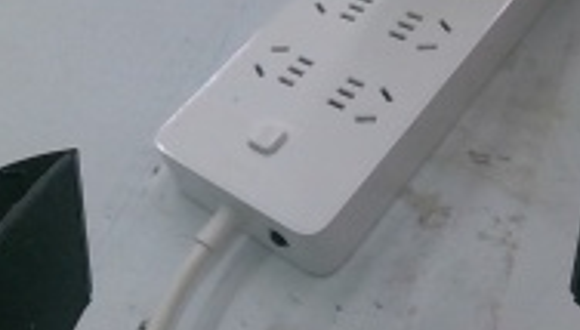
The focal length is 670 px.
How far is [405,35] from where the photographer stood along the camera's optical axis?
275 mm

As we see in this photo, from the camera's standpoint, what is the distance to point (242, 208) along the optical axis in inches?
9.70

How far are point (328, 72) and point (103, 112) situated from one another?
122mm

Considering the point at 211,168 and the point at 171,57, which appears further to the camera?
the point at 171,57

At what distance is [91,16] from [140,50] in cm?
5.0

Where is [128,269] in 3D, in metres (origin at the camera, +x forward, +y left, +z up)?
(0.269, 0.066, -0.043)

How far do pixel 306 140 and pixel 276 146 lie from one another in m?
0.012

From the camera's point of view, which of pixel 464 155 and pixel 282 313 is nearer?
pixel 282 313

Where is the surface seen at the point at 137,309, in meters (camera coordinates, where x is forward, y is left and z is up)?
(0.257, 0.059, -0.056)

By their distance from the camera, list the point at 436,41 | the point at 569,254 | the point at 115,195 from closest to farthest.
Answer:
1. the point at 569,254
2. the point at 436,41
3. the point at 115,195

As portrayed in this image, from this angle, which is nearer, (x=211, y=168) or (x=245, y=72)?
(x=211, y=168)

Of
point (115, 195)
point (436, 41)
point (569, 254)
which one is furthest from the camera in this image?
point (115, 195)

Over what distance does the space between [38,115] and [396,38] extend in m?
0.183

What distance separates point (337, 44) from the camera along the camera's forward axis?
0.916ft

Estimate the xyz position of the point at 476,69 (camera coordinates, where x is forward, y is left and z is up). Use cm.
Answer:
(27.3, -7.5, 3.8)

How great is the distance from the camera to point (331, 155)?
245mm

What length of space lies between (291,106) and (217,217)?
52 millimetres

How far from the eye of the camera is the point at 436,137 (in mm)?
269

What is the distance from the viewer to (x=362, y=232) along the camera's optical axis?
0.824 ft

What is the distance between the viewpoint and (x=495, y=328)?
225 mm

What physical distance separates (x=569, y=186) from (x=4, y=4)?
13.08 inches

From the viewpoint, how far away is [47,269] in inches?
3.58

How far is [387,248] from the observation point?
25.1cm
